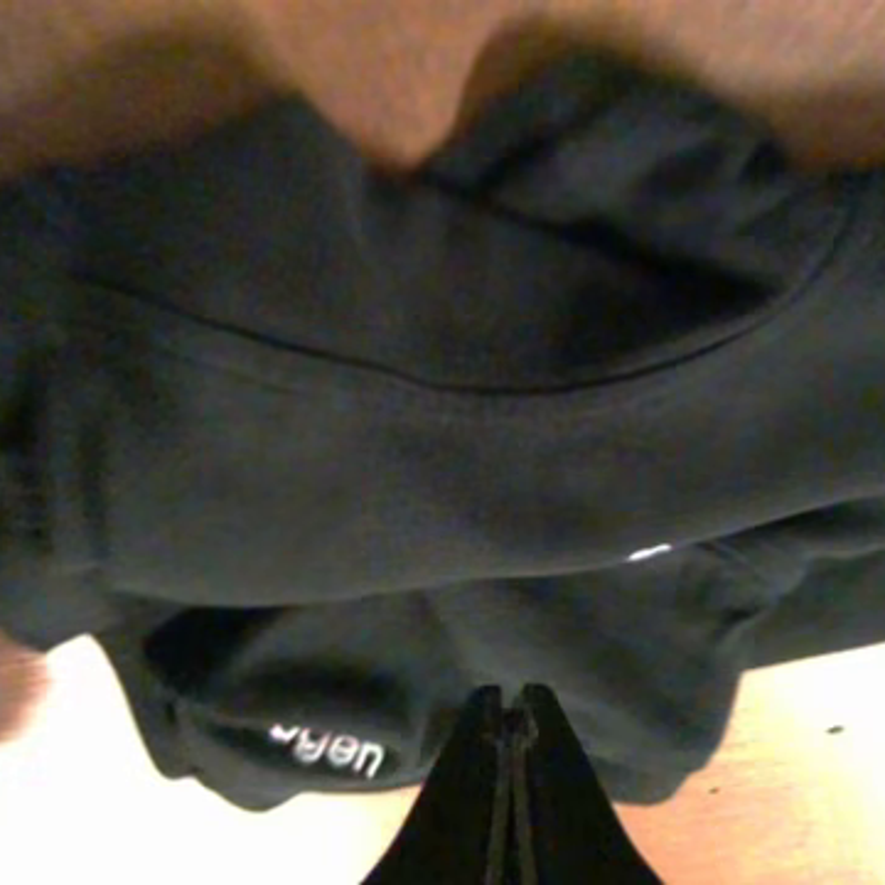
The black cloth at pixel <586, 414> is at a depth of 16.6 cm.
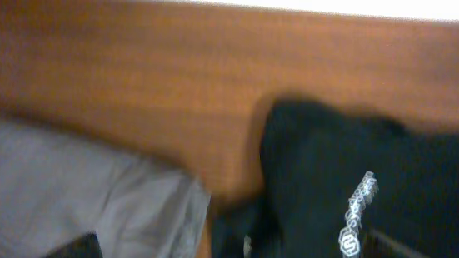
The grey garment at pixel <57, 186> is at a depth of 28.2 cm.
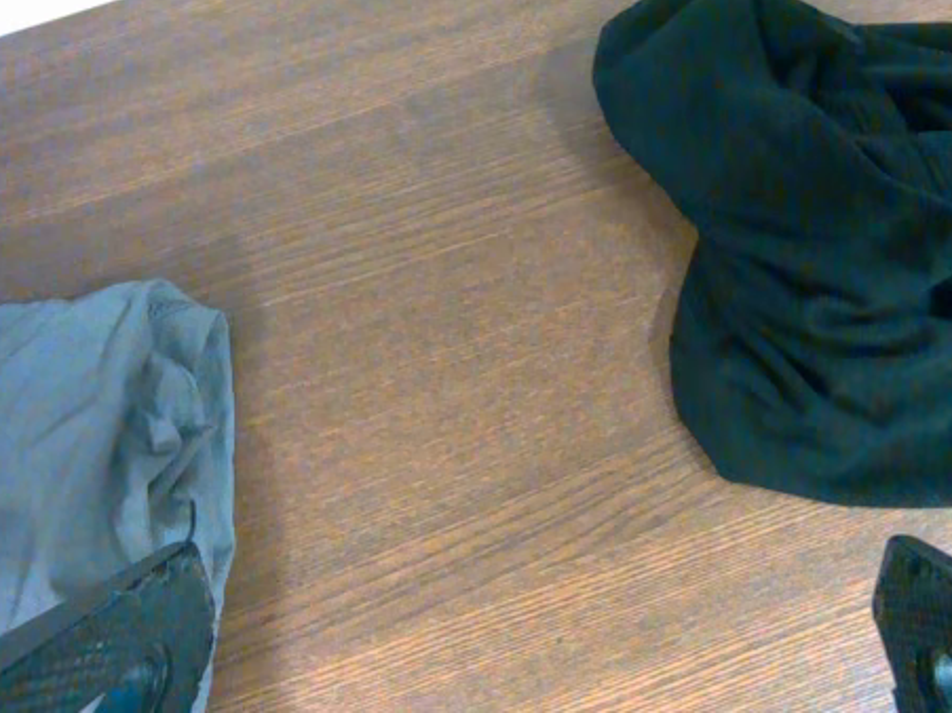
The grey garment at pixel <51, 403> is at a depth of 30.0 cm.
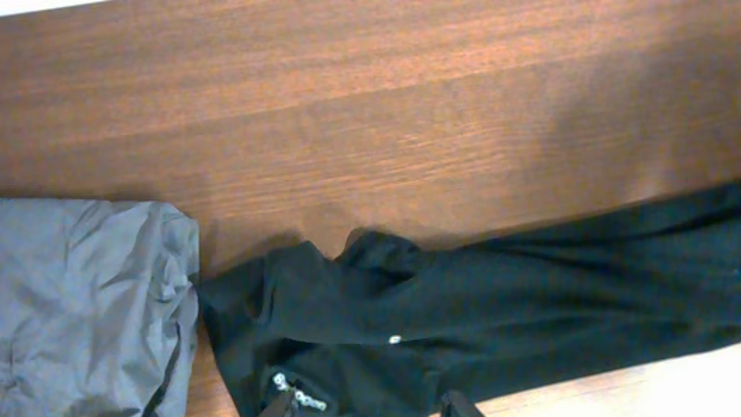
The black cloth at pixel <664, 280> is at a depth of 43.4 cm.
